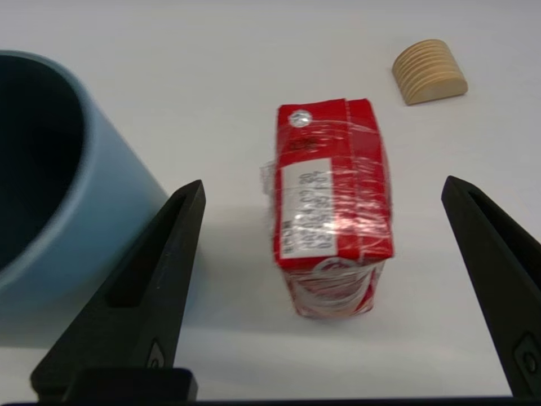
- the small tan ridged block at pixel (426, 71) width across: 34 millimetres
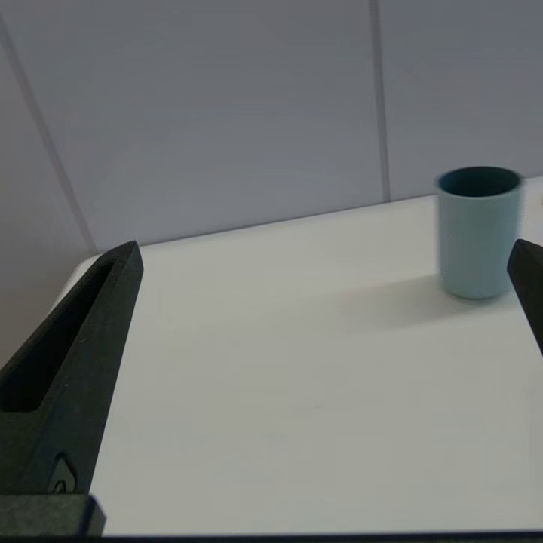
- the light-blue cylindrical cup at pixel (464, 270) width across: 65 millimetres
